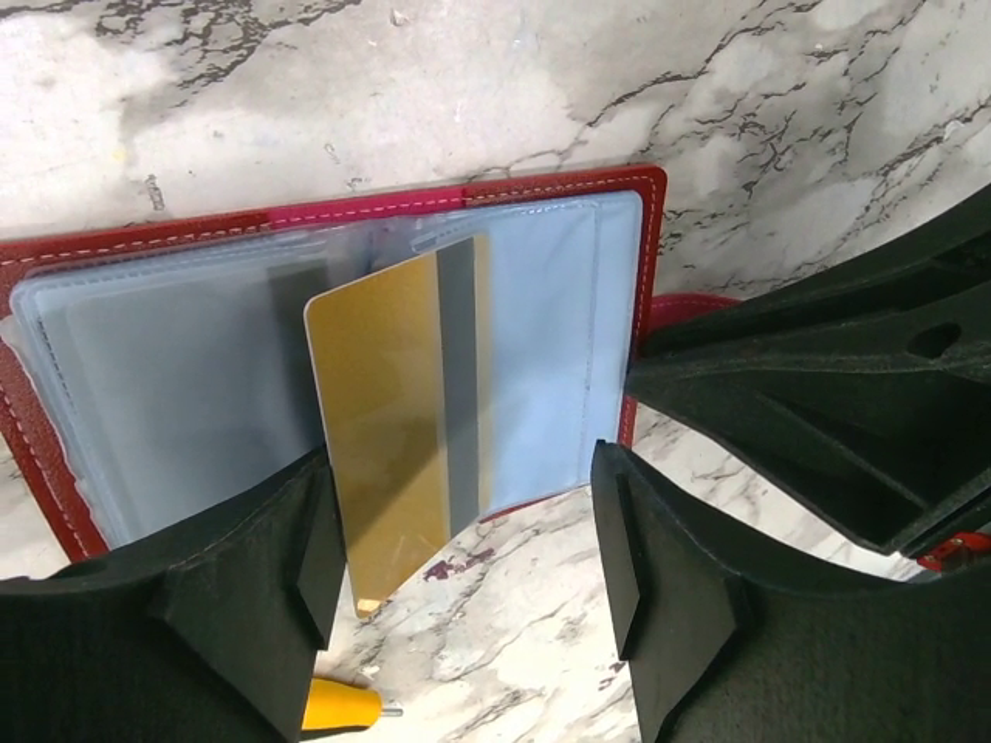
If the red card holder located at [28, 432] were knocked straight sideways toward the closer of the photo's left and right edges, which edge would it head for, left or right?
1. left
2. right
1. left
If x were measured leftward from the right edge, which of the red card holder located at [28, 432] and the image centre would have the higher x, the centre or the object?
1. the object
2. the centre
1. the object
